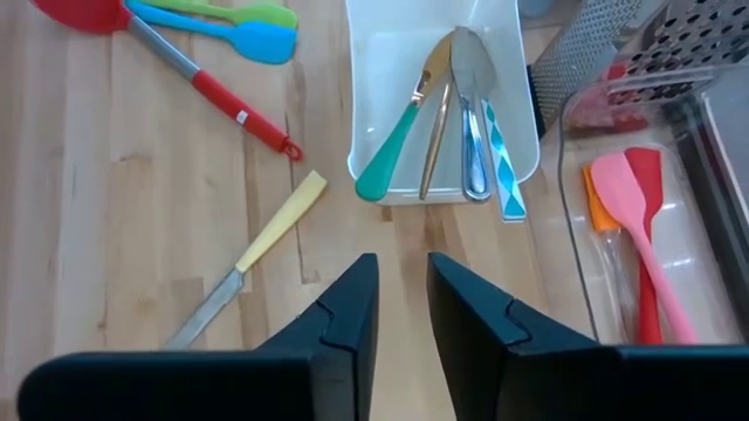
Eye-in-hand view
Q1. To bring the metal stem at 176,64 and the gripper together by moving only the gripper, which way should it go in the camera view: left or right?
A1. left

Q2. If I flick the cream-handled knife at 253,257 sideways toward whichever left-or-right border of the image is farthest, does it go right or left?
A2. right

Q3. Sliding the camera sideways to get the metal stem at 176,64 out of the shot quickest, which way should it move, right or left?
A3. right

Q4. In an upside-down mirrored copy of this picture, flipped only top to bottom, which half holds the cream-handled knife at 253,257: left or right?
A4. left

